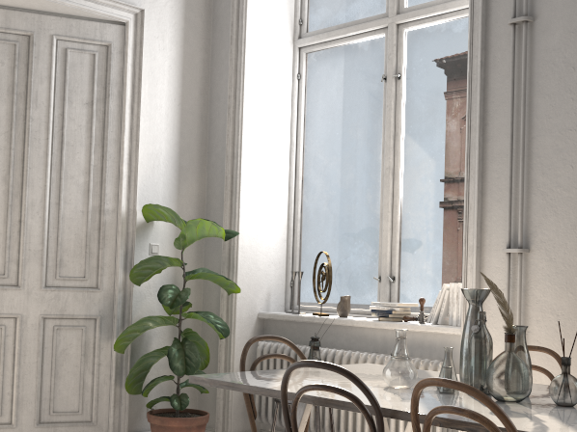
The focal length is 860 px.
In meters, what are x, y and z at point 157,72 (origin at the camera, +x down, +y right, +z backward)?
(-0.97, -0.88, -5.79)

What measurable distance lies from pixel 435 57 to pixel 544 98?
124cm

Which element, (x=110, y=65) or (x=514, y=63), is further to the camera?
(x=110, y=65)

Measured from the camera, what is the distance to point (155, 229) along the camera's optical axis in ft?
18.8

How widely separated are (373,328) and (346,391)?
8.42 feet

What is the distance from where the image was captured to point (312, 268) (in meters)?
5.97

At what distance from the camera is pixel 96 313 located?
17.9ft

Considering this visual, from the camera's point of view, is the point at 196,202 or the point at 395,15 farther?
the point at 196,202

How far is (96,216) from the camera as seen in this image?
18.1 feet

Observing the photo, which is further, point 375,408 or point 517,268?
point 517,268

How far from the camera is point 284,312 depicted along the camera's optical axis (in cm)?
590

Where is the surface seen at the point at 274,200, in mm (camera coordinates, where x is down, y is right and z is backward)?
(-111, -99, -6021)

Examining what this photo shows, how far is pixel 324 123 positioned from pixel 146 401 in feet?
7.39

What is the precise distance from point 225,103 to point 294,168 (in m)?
0.67

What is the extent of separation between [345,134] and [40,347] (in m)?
2.44

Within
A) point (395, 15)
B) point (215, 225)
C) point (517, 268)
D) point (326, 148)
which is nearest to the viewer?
point (517, 268)

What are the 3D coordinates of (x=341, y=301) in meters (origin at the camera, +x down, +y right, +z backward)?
(0.55, 0.34, -5.45)

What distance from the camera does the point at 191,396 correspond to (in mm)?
5908

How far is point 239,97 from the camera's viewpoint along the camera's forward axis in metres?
5.85

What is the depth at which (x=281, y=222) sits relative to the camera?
6.06 meters

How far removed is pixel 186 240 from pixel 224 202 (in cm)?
54

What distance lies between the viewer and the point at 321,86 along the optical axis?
6.04m

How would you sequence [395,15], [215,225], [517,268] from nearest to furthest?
[517,268] < [215,225] < [395,15]
